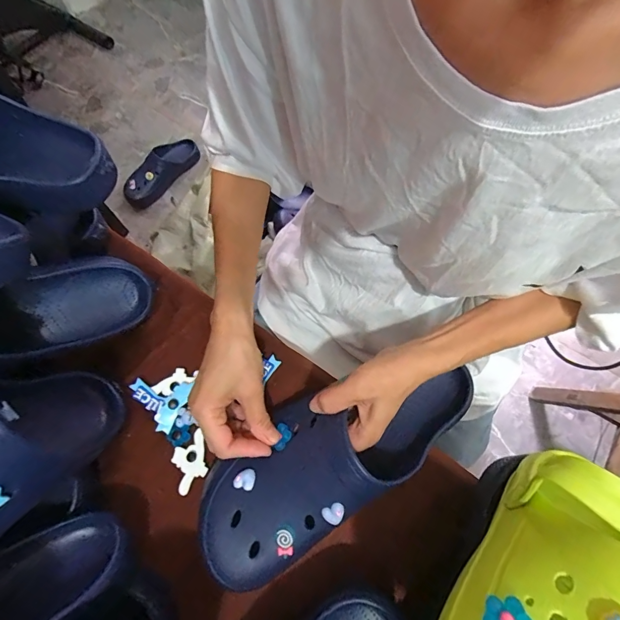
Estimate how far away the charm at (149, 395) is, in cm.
40.9
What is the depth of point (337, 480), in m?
0.298
